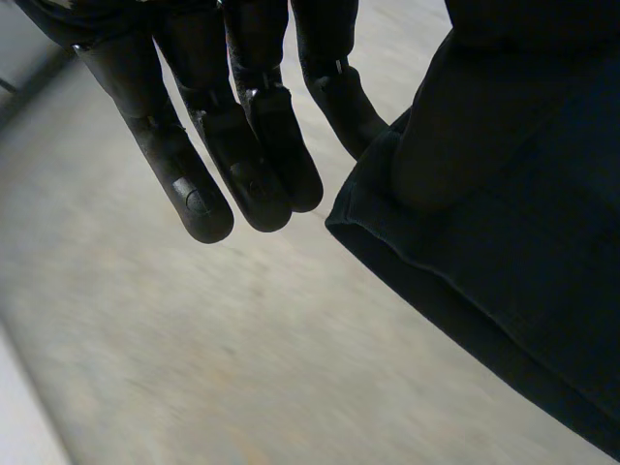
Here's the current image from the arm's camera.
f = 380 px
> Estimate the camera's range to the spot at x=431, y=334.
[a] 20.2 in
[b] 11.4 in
a
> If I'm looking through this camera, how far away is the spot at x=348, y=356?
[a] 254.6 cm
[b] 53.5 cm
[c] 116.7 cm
b
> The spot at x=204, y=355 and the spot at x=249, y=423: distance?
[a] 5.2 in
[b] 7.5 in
a
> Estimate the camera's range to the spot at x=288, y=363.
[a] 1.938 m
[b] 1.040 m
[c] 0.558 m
c
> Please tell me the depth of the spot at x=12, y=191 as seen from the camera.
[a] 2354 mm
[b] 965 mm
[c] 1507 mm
b
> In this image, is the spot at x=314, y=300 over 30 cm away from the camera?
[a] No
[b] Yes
b
